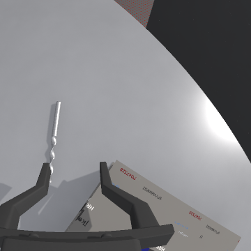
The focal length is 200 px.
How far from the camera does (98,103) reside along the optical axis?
182 millimetres

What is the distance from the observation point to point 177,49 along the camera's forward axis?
0.701m

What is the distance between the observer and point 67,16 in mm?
202

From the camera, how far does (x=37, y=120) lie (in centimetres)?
17.0

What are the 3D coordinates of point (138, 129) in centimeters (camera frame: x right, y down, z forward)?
(1.2, 0.3, 18.2)

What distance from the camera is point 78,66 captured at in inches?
7.41

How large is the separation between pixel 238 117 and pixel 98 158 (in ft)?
2.089

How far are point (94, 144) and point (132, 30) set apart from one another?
0.135 meters

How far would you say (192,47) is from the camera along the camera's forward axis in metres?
0.628

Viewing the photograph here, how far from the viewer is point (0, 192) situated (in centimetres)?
14.9

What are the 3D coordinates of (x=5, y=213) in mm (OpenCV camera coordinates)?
(-63, 49, 86)

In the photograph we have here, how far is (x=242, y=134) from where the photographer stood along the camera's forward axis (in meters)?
0.659

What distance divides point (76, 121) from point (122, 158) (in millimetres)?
53

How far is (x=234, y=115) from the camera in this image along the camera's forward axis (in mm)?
649

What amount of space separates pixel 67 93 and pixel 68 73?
0.021 m

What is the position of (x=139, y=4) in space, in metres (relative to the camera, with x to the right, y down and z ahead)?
(0.112, -0.709, 1.026)
